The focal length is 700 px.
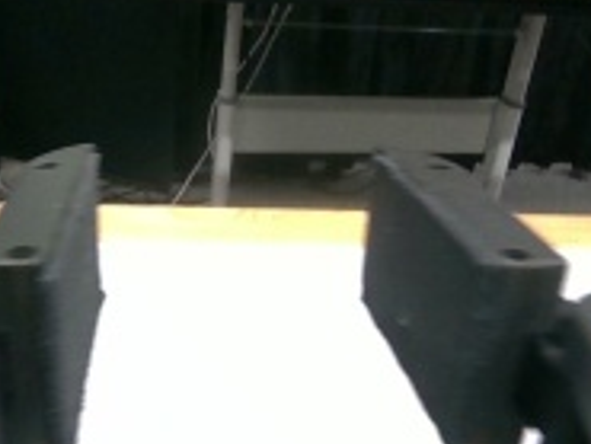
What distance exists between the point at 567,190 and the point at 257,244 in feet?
7.851

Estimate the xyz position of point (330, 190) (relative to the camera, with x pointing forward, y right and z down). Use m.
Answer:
(2.299, 0.104, -0.103)

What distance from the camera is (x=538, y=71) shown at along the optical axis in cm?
261.1

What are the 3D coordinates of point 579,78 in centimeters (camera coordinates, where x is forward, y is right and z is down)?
(264.9, 99.0, -50.9)

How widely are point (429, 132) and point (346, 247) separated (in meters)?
1.549

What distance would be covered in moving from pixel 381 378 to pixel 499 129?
1748mm

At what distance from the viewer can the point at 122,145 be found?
7.216ft

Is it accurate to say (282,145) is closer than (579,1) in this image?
No

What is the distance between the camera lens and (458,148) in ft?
6.625

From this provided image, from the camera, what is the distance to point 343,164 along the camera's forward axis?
2.483m

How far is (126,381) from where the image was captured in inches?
12.76

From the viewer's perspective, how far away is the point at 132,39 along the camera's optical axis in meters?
2.078

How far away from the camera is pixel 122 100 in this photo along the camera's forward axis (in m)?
2.146

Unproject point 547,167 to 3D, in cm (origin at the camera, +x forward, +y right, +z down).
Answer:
(280.4, 93.6, -20.4)

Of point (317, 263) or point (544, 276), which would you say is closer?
point (544, 276)

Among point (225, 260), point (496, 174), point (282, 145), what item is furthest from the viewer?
point (496, 174)

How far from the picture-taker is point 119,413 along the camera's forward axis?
304 mm

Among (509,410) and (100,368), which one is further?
(100,368)

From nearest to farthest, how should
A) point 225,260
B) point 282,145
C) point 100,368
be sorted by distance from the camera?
point 100,368
point 225,260
point 282,145

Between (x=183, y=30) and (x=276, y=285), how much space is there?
181.4 cm

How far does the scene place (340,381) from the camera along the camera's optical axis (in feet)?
1.145

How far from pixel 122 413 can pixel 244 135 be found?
5.316 feet

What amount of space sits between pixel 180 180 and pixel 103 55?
473mm
